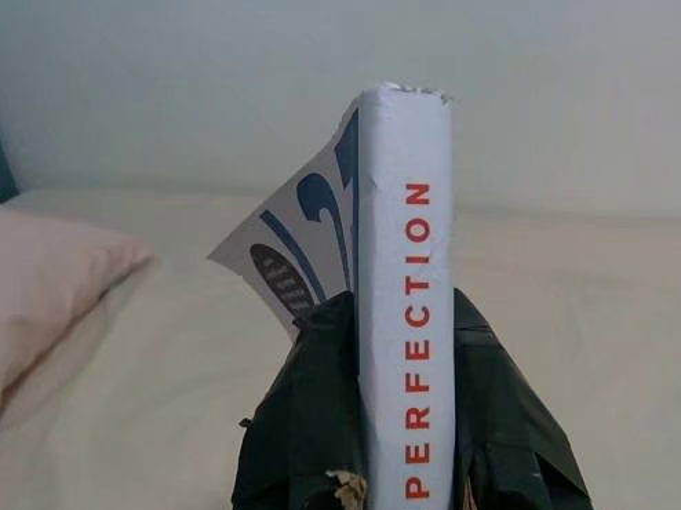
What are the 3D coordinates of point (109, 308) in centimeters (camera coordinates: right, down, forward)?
(-27.8, 6.3, 67.4)

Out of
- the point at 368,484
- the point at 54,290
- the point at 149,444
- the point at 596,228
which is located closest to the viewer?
the point at 368,484

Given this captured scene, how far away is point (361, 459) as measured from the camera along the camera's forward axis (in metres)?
0.069

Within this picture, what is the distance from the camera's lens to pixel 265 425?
0.224ft

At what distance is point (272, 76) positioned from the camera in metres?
0.806

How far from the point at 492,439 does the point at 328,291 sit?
0.286 ft

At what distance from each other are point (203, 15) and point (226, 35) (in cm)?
4.2

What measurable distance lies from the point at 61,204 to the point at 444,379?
0.947 metres

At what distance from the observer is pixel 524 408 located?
69 millimetres

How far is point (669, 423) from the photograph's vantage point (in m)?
0.497

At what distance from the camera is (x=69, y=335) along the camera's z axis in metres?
0.637

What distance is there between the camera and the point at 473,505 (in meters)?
0.062

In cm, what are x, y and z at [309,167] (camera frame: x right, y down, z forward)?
(-0.7, -1.9, 12.3)

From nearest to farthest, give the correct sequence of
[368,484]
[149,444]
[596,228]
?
1. [368,484]
2. [149,444]
3. [596,228]

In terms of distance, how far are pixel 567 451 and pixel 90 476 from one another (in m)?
0.498

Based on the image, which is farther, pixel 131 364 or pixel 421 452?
pixel 131 364

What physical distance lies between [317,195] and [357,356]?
0.174 feet

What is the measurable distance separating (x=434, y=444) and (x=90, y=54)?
919 millimetres

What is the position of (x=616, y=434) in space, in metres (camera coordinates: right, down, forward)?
(0.237, 0.154, 0.488)

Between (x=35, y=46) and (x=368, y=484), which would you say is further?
(x=35, y=46)

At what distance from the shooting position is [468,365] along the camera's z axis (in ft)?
0.243

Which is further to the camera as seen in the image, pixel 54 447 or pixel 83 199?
pixel 83 199

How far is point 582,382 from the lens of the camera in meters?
0.541
